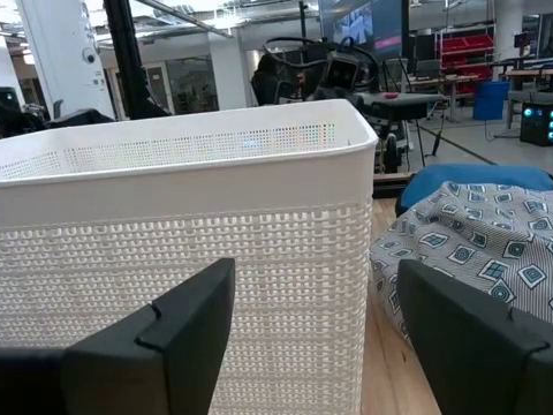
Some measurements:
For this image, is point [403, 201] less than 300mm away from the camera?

no

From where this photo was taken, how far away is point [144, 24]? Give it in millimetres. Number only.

4959

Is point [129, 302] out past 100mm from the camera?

yes

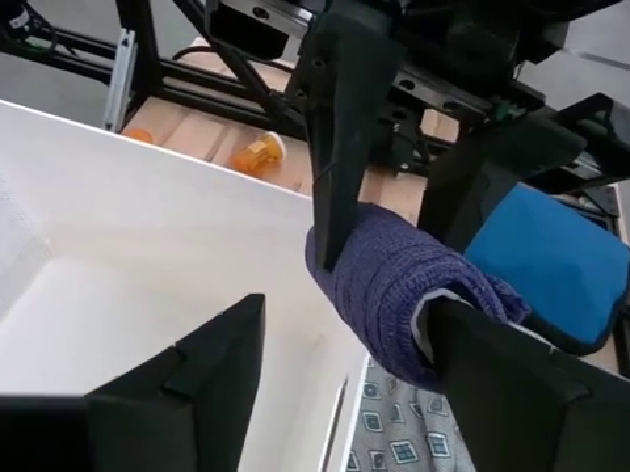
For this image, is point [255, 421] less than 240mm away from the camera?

no

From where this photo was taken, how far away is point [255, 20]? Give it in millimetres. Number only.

166

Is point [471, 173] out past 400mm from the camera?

no

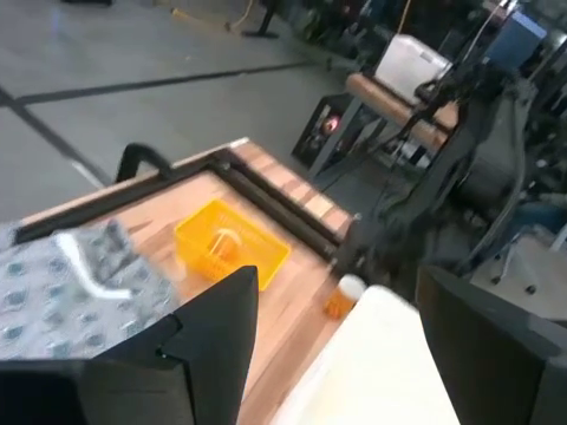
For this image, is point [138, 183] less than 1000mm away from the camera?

yes

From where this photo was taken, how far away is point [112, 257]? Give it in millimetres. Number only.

446

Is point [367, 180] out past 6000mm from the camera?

no

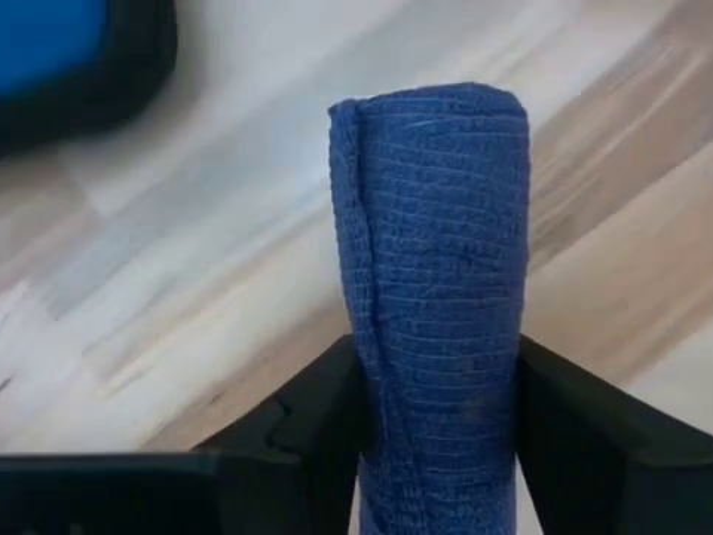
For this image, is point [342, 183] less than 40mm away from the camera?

no

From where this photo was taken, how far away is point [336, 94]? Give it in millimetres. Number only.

143

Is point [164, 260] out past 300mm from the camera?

no

